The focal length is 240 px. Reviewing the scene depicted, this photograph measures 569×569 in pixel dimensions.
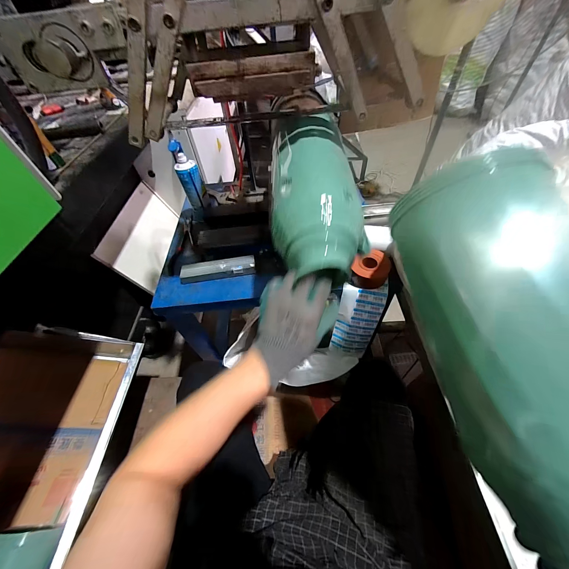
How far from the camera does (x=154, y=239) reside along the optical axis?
1.260m

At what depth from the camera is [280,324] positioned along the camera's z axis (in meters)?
0.322

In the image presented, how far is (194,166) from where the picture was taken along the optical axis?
71.5 centimetres

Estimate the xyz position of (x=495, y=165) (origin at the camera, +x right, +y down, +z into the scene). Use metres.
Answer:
(0.215, -0.121, 0.250)

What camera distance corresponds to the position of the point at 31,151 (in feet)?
2.049

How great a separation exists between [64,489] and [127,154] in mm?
1245

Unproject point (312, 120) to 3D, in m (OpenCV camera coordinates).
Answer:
(0.054, -0.317, 0.473)

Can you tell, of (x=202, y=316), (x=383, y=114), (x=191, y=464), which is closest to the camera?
(x=191, y=464)

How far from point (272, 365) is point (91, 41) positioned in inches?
18.18

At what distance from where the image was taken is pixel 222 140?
157.5 centimetres

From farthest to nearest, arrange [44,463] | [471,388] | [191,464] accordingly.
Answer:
[44,463] → [191,464] → [471,388]

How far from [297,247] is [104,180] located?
952 mm

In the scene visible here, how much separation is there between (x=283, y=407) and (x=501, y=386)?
85.4cm

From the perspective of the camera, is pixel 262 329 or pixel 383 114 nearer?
pixel 262 329

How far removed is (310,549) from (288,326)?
355 mm

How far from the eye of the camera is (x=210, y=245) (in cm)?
63.4

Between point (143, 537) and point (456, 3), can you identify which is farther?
point (456, 3)

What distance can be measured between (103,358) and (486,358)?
1137 mm

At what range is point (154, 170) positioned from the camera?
1283mm

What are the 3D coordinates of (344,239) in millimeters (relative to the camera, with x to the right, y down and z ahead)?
(84, -63, 345)

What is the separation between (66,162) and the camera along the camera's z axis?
781 millimetres

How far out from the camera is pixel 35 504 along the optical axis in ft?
2.264

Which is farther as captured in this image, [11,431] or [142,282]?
[142,282]
